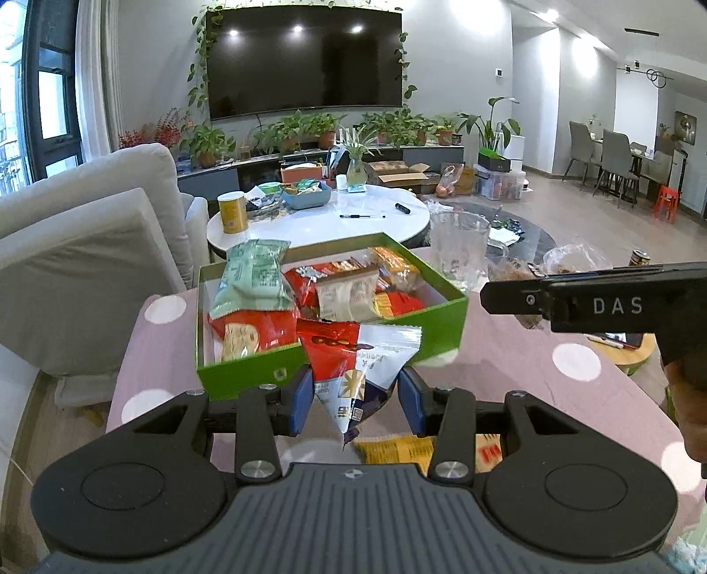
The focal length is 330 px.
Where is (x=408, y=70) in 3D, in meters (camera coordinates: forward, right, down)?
(2.353, 0.475, -1.949)

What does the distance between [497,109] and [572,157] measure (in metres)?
1.53

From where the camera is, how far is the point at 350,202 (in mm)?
1166

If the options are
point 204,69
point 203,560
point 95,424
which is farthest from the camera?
point 204,69

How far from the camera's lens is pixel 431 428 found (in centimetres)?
10.2

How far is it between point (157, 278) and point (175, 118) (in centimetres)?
205.8

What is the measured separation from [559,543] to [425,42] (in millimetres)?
3239

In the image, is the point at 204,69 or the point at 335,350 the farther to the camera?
the point at 204,69

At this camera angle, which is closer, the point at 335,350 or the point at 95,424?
the point at 335,350

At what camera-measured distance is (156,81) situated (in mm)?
1693

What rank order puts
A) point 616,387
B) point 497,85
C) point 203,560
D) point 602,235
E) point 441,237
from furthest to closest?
point 497,85
point 602,235
point 441,237
point 616,387
point 203,560

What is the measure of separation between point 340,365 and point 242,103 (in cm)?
252.8

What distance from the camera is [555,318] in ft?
0.38

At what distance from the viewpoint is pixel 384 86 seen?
2351 millimetres

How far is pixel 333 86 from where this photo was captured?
87.30 inches

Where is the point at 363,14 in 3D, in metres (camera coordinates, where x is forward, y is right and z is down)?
(1.944, 0.080, -2.266)

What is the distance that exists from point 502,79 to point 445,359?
364.6 cm

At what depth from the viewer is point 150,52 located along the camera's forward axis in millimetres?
1549

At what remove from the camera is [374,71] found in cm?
225.2

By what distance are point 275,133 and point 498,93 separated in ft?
7.75

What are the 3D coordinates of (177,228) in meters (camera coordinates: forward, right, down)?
(0.610, -0.366, -0.142)

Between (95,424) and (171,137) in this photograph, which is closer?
(95,424)

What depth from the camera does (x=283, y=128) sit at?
2.17 meters
